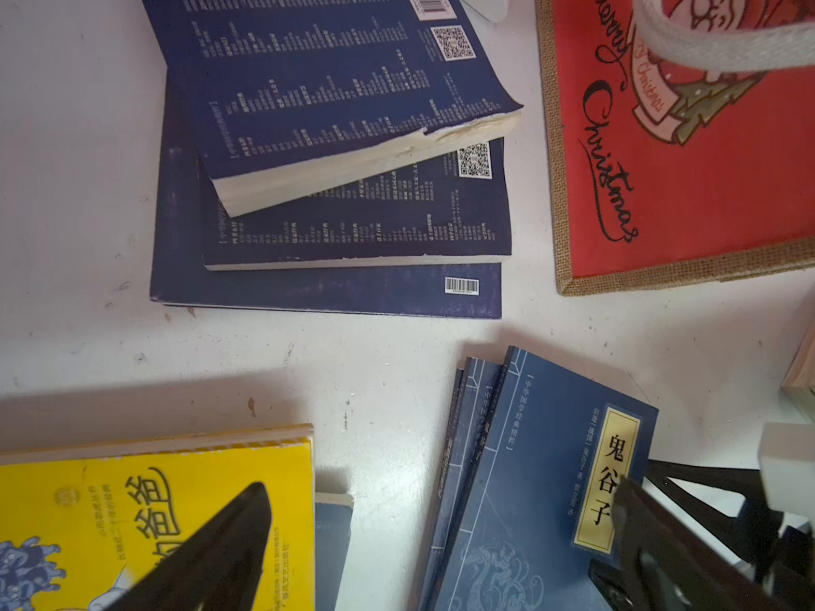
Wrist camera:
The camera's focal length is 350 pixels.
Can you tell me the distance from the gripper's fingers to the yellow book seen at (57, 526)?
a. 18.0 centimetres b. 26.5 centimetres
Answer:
a
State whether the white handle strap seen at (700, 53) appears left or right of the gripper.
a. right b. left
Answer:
a
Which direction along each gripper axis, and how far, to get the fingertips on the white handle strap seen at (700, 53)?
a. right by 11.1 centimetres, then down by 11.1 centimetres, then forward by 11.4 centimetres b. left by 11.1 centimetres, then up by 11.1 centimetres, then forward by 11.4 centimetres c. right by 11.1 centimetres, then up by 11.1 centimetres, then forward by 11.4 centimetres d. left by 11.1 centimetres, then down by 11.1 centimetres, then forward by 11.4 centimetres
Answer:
c
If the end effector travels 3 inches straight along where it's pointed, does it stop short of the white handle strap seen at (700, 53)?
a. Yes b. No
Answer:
a
